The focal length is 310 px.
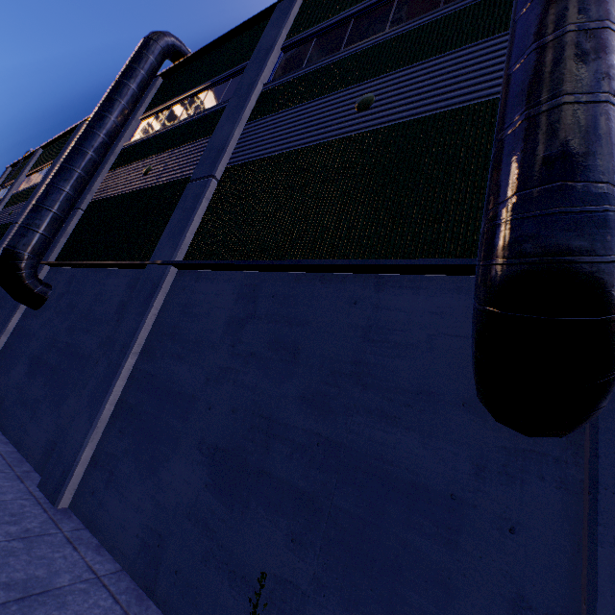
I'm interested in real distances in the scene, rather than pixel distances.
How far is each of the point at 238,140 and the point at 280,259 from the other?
4619 mm

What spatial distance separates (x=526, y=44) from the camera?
2881 millimetres

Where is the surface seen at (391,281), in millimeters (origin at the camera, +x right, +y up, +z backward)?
(1149, 361, -4203)

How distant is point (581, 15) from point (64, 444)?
30.9ft

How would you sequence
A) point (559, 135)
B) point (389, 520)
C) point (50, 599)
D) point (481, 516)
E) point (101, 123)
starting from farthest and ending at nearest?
point (101, 123) > point (50, 599) > point (389, 520) > point (481, 516) > point (559, 135)

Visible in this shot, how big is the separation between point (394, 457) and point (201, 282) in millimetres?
4859

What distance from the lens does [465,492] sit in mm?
2906

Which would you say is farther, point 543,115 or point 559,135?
point 543,115

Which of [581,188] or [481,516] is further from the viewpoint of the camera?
[481,516]

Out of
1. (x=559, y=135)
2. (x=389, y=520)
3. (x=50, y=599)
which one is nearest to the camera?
(x=559, y=135)

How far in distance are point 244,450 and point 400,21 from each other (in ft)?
30.4

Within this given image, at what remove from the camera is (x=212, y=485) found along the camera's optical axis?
428 centimetres

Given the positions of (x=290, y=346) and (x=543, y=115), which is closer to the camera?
(x=543, y=115)

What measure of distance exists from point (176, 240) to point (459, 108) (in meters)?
6.13

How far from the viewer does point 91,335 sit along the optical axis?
7.75 metres

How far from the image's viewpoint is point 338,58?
24.0ft

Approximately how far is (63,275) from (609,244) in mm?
13275

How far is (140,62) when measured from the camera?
39.8ft

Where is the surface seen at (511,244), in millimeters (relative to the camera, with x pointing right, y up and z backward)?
(1468, 453, -2211)

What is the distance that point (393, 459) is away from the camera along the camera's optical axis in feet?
10.9

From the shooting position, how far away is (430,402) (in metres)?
3.37

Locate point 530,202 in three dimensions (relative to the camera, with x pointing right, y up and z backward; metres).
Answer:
(1.60, 0.75, -2.20)

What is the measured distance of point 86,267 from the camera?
381 inches
